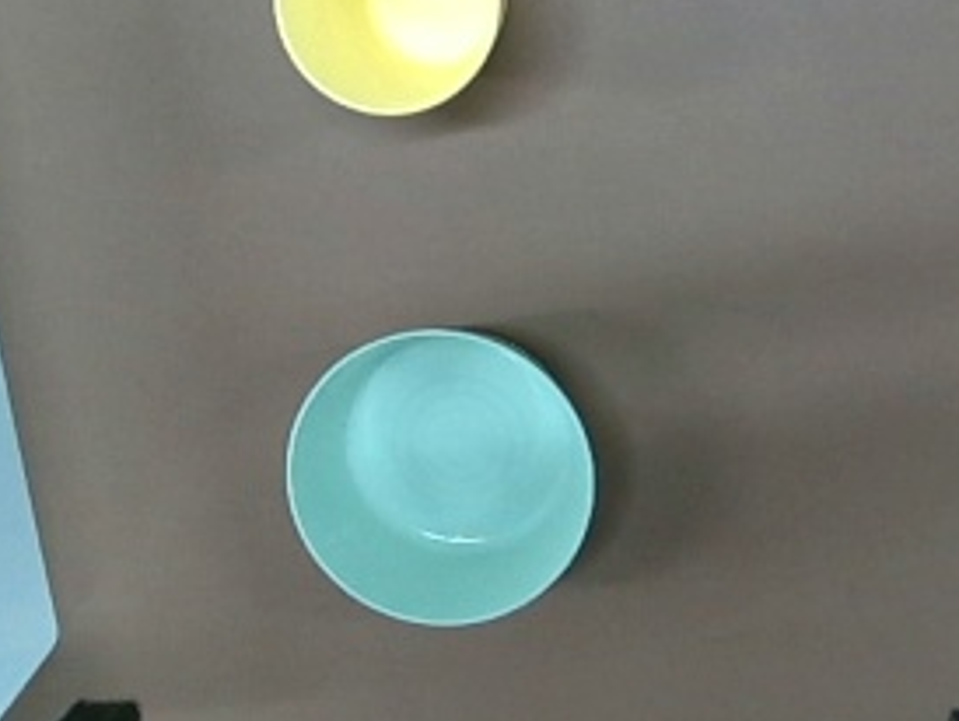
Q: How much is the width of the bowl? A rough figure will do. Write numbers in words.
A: One hundred twenty-six millimetres
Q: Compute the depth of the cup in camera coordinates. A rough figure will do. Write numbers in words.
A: Five hundred twenty-five millimetres
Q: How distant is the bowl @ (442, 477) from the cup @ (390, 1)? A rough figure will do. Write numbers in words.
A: One hundred ninety-nine millimetres
